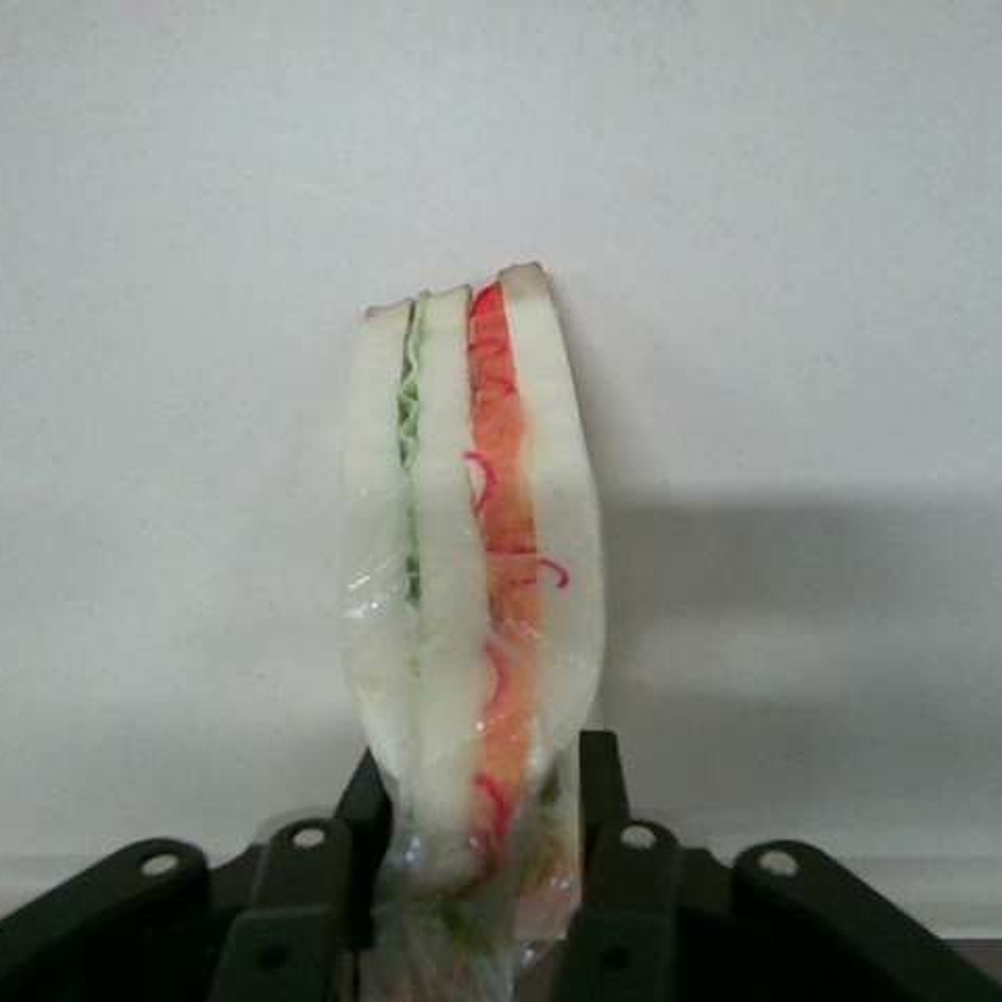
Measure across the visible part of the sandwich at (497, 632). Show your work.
Physical size ≈ 4.7 cm
Edges: (341, 632), (604, 632)
Size in pixels = 604 − 341 = 263 px
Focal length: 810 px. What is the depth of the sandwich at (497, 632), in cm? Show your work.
Distance = focal length × physical size / size in pixels = 810 × 4.7 / 263 = 14.5 cm
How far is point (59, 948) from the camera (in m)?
0.093
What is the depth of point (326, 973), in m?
0.084
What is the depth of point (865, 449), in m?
0.211
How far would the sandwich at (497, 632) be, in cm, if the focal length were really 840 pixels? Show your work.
Distance = focal length × physical size / size in pixels = 840 × 4.7 / 263 = 15.0 cm
